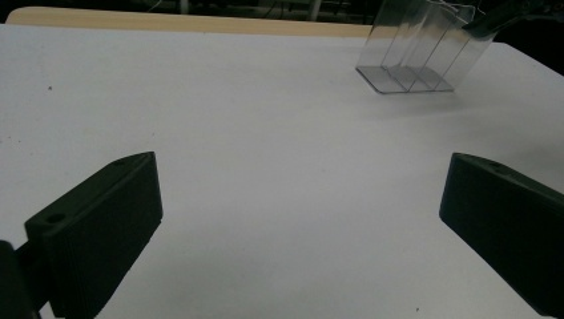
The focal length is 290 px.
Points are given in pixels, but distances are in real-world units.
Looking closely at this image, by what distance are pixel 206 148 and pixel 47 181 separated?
3.98 inches

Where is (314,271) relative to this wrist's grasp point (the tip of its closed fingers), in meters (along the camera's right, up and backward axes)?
(0.010, -0.065, -0.061)

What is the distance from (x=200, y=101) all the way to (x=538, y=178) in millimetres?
334

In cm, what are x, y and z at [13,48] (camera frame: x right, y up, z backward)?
(-23.6, 9.8, -25.3)

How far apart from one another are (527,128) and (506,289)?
0.250 metres

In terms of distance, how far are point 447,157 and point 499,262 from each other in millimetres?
224

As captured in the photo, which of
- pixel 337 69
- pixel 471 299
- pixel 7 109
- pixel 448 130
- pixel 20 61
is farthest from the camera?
pixel 337 69

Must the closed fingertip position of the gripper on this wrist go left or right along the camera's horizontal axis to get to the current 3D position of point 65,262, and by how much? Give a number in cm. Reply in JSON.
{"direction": "left", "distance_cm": 5.0}

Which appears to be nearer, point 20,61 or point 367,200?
point 367,200

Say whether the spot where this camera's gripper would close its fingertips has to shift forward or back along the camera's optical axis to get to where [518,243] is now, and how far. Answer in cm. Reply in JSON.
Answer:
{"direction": "back", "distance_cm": 4.0}

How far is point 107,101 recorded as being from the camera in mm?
234

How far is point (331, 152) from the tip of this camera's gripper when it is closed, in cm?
14.0

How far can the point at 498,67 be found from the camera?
1.552ft

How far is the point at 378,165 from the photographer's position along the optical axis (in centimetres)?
24.7

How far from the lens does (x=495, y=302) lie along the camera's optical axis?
182 mm

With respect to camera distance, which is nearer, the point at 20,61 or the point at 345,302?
the point at 345,302

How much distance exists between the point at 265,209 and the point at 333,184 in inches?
2.35

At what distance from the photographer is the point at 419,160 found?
263 millimetres

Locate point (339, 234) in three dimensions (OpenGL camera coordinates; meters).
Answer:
(0.039, -0.050, -0.194)

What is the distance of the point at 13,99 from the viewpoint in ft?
0.711

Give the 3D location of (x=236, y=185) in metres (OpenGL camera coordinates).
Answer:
(-0.033, -0.018, -0.204)

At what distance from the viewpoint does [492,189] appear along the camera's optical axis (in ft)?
0.256

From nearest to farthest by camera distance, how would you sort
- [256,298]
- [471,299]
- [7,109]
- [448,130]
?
[256,298] < [471,299] < [7,109] < [448,130]

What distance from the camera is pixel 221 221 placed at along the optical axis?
183mm

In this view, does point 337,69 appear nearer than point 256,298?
No

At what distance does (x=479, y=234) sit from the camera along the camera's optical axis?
0.083 m

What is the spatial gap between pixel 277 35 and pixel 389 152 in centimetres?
22.4
